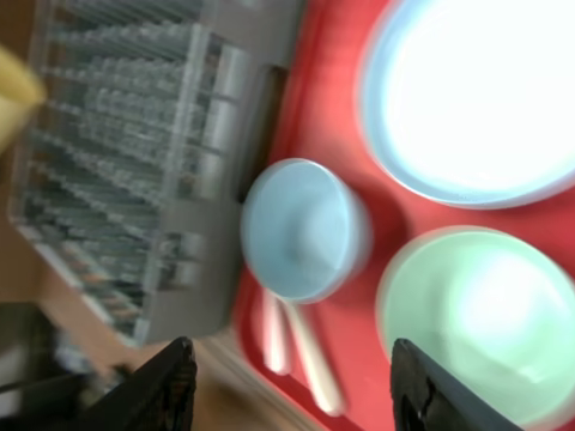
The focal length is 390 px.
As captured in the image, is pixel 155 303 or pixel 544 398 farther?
pixel 155 303

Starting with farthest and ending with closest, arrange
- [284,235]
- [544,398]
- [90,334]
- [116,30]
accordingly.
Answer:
[90,334]
[116,30]
[284,235]
[544,398]

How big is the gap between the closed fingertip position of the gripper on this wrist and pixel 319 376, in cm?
27.2

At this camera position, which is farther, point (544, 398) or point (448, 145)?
point (448, 145)

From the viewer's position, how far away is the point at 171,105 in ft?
1.691

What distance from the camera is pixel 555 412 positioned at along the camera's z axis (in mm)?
204

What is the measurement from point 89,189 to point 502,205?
0.573 meters

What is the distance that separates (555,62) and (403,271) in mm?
166

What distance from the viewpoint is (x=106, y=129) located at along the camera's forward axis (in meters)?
0.624

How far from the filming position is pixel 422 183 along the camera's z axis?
0.295m

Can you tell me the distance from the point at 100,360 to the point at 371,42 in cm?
64.8

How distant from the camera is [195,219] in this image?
0.391m

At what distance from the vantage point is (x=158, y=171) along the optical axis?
1.738 ft

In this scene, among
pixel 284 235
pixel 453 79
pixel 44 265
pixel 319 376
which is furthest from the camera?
pixel 44 265

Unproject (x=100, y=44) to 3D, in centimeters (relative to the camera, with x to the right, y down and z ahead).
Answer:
(-29.9, -27.2, 61.7)

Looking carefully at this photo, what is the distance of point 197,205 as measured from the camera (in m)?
0.387

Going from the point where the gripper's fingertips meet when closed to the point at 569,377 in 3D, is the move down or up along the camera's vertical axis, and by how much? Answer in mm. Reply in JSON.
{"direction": "down", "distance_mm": 53}

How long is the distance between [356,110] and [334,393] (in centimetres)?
25.0

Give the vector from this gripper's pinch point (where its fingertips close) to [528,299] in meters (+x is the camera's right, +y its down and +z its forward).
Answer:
(0.156, 0.020, 0.155)

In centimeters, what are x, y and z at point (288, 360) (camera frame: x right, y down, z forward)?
(0.1, 14.3, 38.3)

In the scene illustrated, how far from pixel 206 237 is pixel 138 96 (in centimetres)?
29.3

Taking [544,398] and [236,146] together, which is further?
[236,146]

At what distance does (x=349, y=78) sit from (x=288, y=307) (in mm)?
220

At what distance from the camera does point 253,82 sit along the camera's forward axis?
0.390 meters

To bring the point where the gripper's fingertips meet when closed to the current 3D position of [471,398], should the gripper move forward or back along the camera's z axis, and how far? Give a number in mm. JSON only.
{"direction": "back", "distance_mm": 32}

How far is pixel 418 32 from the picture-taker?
0.997ft

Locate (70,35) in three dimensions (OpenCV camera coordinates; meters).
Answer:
(-0.361, -0.300, 0.643)
